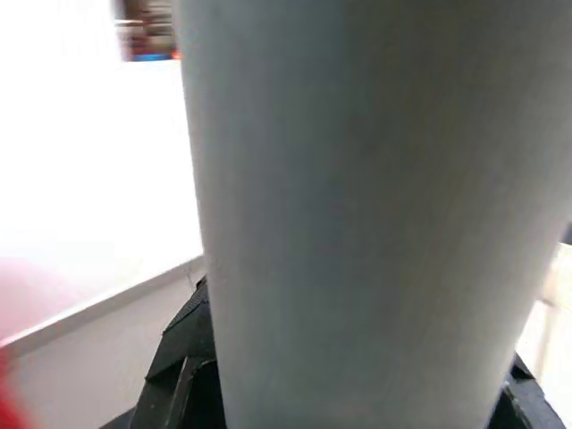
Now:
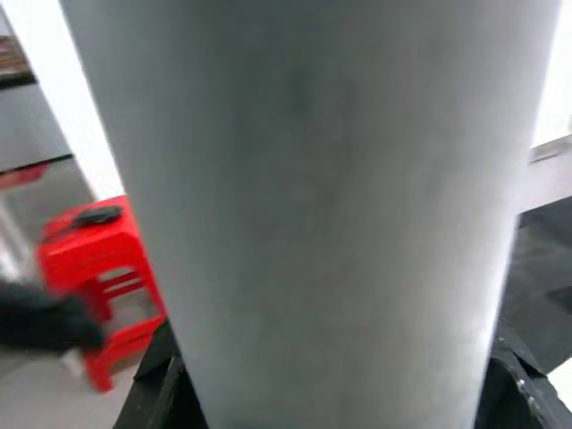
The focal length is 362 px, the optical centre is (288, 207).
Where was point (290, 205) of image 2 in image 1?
out of view
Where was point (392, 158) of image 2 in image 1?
out of view
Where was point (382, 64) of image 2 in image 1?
out of view
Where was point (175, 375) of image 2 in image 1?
on the gripper
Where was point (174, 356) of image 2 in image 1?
on the gripper
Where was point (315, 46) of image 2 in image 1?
out of view
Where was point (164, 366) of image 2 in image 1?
on the gripper
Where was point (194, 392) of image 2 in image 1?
on the gripper
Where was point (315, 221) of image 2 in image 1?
out of view
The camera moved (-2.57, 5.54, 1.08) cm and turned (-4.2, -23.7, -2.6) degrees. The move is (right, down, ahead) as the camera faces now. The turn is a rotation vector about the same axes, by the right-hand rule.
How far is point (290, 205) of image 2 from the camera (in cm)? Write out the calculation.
In image 1: out of view, so can't triangulate
Estimated depth: about 4.4 cm
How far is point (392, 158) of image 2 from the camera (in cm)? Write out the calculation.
In image 1: out of view, so can't triangulate
Estimated depth: about 4.2 cm
